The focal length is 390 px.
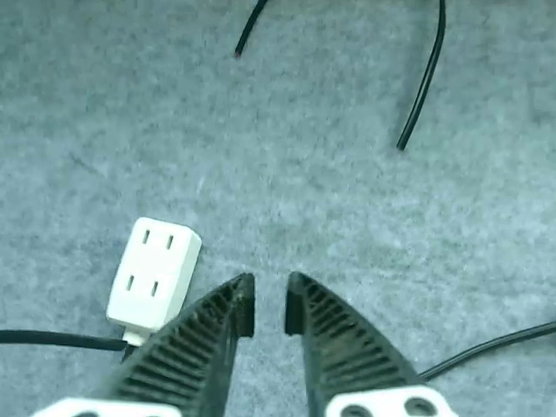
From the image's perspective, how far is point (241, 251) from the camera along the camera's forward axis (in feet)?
0.655

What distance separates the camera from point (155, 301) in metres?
0.182

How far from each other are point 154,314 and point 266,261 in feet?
0.189

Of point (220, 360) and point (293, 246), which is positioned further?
point (293, 246)

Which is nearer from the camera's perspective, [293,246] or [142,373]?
[142,373]

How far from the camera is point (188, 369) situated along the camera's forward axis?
87 millimetres

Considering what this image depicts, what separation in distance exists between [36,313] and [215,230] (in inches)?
3.80

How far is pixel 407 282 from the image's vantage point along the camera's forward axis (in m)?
0.188

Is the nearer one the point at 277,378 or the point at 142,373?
the point at 142,373

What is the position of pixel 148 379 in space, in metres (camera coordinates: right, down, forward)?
(-0.030, 0.036, 0.083)

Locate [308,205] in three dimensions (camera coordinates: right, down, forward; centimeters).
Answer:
(1.0, -0.2, 20.7)

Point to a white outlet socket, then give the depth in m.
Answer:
(155,268), 0.187 m

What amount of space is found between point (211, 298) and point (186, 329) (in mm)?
14

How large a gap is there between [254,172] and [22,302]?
0.136 meters

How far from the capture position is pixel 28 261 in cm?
20.7

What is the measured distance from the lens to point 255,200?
0.687 feet

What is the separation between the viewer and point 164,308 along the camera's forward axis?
181mm

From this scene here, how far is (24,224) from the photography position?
0.705 ft
